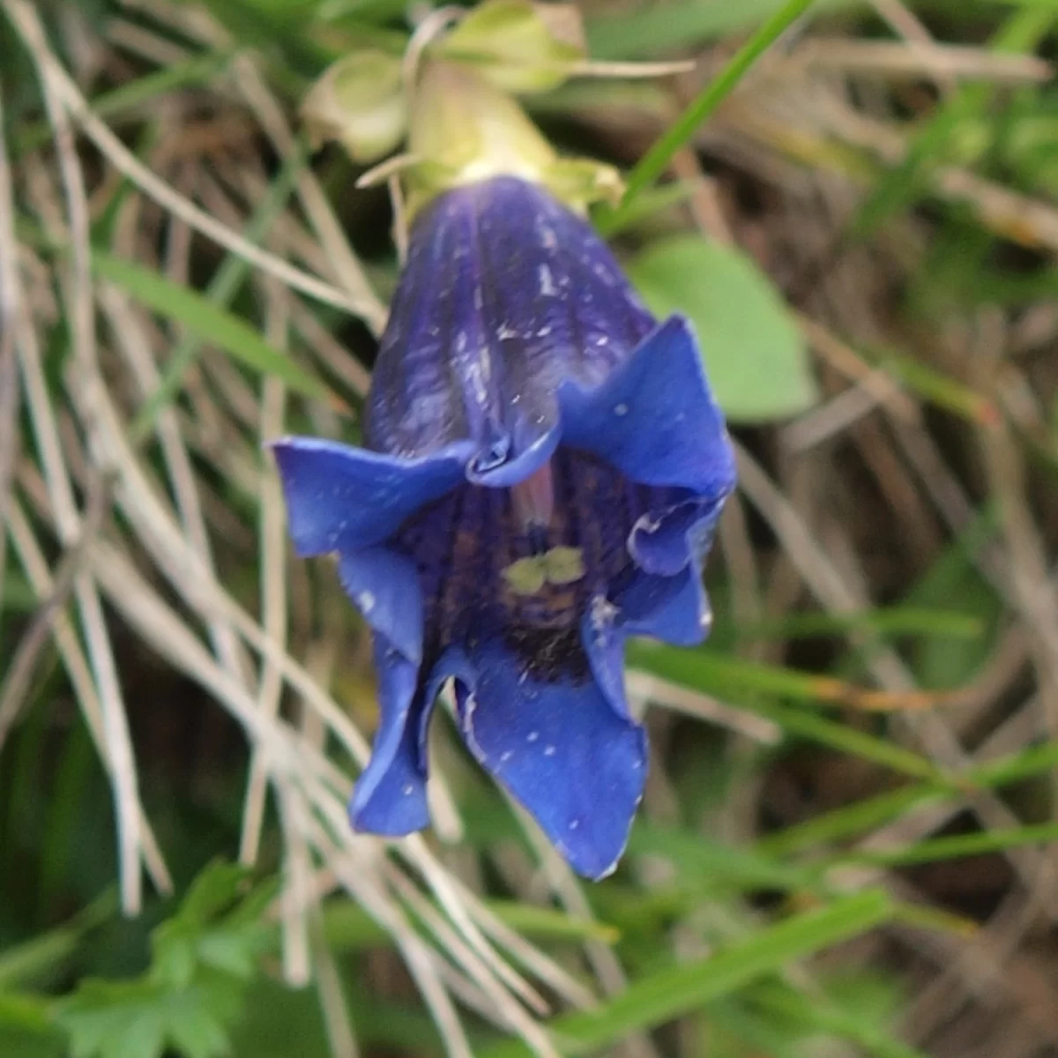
The scene depth at the green leaf located at (206, 322) is seven inches.
Comparing how far the green grass blade located at (774, 684) and the spot at (675, 548) are from the camera, the farther is the green grass blade located at (774, 684).
In the real scene, the green leaf located at (206, 322) and the pointed petal tip located at (555, 753) are separated by two inches, point to point.
Along the camera's viewing axis, the flower corolla tube is six inches out.
Ranking the pointed petal tip located at (555, 753) and the spot at (1045, 516) by depth, the farther comes out as the spot at (1045, 516).
